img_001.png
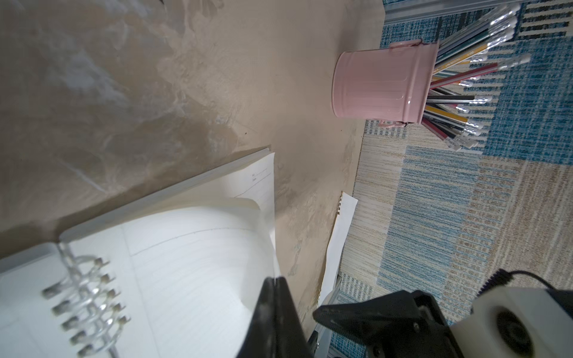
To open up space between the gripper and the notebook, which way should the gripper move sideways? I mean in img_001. right
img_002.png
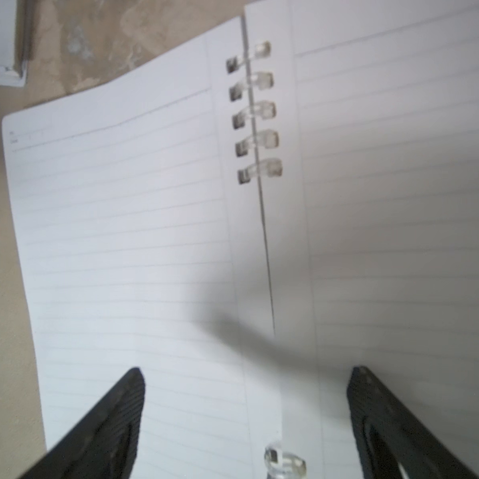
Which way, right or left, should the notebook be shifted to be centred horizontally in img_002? left
